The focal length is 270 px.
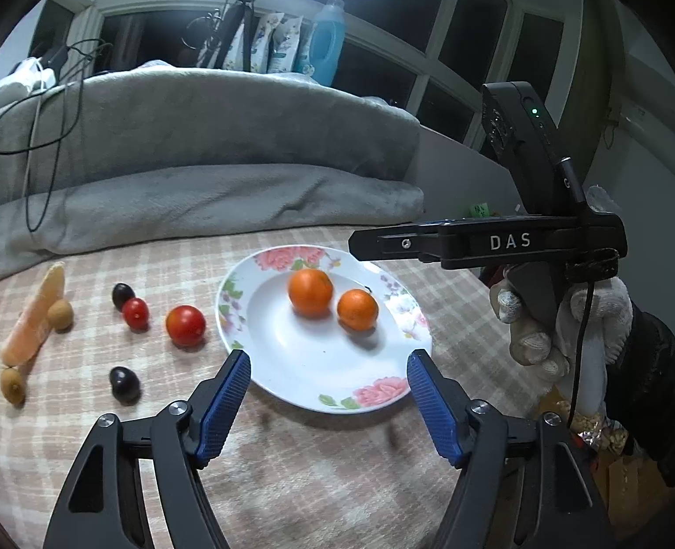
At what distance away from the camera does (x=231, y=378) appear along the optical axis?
0.09 meters

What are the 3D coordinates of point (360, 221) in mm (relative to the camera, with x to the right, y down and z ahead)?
(36, -82, 416)

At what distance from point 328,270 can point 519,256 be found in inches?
7.79

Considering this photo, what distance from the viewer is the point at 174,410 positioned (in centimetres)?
6.6

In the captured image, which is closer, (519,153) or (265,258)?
(519,153)

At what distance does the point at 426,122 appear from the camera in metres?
1.37

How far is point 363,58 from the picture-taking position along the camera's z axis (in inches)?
38.10

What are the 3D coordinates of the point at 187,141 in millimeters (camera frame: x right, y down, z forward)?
(-178, -161, 260)

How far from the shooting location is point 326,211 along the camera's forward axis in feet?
1.25

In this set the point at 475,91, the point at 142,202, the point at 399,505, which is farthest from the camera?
the point at 475,91

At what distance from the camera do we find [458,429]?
0.217 feet

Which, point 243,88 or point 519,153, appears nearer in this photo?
point 519,153

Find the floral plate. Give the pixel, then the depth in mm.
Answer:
(378, 392), 164 mm

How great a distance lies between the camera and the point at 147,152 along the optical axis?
23.7 cm

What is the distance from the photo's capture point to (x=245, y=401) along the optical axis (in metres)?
0.16

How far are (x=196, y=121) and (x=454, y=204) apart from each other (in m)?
0.60

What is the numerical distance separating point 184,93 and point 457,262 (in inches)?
12.62

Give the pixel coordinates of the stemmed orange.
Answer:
(357, 310)

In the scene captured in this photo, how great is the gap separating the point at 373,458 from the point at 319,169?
0.35m

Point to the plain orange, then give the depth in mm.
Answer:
[310, 292], 221 mm
